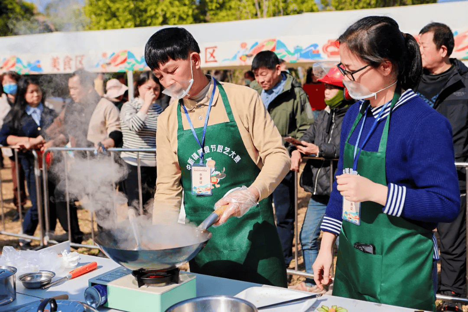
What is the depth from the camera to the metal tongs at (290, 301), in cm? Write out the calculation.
Edge pixels: (257, 308), (322, 294)
Physical span across the view ≈ 25.6 cm
Span in pixels = √((322 − 257)² + (308 − 294)²) = 66 px
Focal length ≈ 440 px
Distance = focal length × physical span ÷ span in pixels = 440 × 25.6 ÷ 66 = 170.7 cm
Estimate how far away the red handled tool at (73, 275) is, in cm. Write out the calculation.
Edge pixels: (41, 288), (97, 263)
Physical span across the view ≈ 29.0 cm
Span in pixels = √((97 − 41)² + (288 − 263)²) = 61 px
Distance = focal length × physical span ÷ span in pixels = 440 × 29.0 ÷ 61 = 209.2 cm
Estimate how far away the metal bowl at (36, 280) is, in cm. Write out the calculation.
Edge pixels: (18, 279), (55, 273)
Physical span across the view ≈ 16.8 cm
Span in pixels = √((55 − 18)² + (279 − 273)²) = 37 px
Distance = focal length × physical span ÷ span in pixels = 440 × 16.8 ÷ 37 = 199.8 cm
